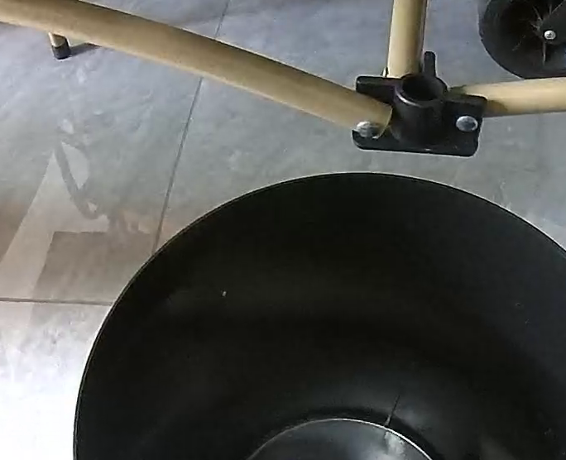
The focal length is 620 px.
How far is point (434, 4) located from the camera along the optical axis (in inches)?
31.95

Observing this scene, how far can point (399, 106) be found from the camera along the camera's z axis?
228mm

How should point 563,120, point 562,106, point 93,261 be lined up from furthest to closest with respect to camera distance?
1. point 563,120
2. point 93,261
3. point 562,106

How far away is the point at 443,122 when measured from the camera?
9.13 inches

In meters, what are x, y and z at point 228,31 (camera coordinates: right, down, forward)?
(-0.076, -0.259, 0.776)

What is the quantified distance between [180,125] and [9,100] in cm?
24.8

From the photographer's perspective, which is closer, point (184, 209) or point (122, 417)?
point (122, 417)

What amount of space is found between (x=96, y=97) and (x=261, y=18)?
0.23 m

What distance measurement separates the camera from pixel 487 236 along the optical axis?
26.1cm

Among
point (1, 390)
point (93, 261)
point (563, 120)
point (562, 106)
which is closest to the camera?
point (562, 106)

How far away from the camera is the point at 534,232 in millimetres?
244

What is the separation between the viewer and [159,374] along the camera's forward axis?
263 millimetres

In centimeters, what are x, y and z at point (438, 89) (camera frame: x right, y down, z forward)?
(5.7, -5.5, 22.9)

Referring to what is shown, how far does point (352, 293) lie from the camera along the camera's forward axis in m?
0.31

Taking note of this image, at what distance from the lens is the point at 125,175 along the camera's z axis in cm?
63.9

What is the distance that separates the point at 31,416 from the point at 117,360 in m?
0.32

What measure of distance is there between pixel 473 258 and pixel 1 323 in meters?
0.45

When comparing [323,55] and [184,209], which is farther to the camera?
[323,55]

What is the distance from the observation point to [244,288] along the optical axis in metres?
0.29

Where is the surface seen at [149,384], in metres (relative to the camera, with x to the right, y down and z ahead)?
(-0.059, 0.064, 0.257)

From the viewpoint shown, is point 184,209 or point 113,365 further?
point 184,209

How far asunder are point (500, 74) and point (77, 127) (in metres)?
0.51

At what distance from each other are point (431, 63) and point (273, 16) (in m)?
0.60
